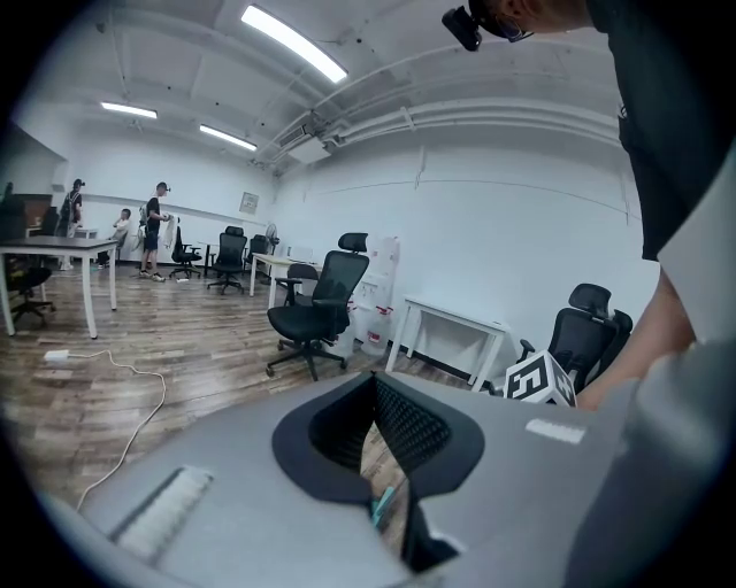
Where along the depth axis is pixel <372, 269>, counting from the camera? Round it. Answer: Approximately 205 cm.
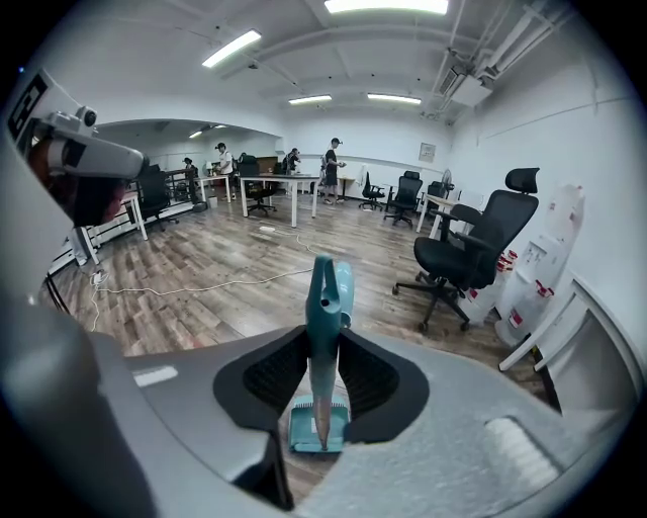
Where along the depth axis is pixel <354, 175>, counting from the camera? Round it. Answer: Approximately 468 cm.
